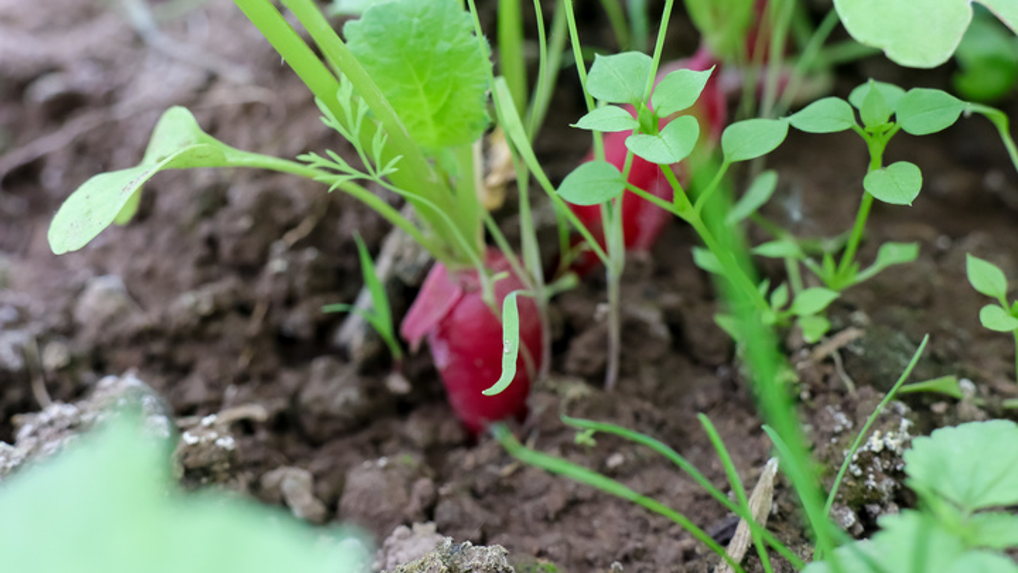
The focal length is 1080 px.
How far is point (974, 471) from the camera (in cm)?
13.5
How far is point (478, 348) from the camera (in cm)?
20.8
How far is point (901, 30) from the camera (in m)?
0.155
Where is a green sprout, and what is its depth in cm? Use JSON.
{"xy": [994, 290], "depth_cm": 17.7}
